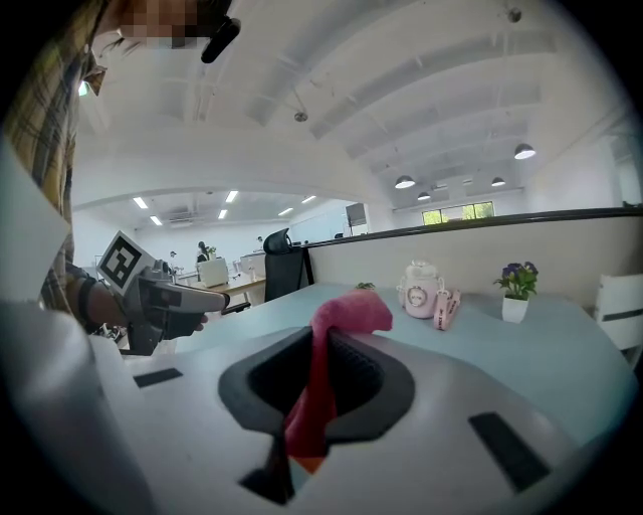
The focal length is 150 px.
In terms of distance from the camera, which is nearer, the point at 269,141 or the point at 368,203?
the point at 269,141

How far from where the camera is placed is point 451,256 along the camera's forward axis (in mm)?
445

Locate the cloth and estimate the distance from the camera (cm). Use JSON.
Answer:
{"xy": [325, 371], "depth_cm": 9.3}

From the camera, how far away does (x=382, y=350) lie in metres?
0.069

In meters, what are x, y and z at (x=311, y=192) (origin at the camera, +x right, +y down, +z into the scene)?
(-0.252, -1.537, 3.630)

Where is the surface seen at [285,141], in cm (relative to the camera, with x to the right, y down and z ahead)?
(-80.8, -251.7, 287.6)

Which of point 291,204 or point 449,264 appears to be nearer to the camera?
point 449,264

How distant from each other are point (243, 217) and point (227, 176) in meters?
3.509

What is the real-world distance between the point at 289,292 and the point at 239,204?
5.463 metres

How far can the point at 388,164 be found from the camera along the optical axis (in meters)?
4.195

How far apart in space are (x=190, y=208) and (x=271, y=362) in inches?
254.95

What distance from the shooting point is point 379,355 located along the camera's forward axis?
0.065 m

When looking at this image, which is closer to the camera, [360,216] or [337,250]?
[337,250]

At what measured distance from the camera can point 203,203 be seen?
429.8 centimetres

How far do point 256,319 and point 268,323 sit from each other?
7.9 cm

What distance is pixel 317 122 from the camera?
268.0cm

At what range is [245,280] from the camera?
1.473 meters

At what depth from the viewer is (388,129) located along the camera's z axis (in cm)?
285.2
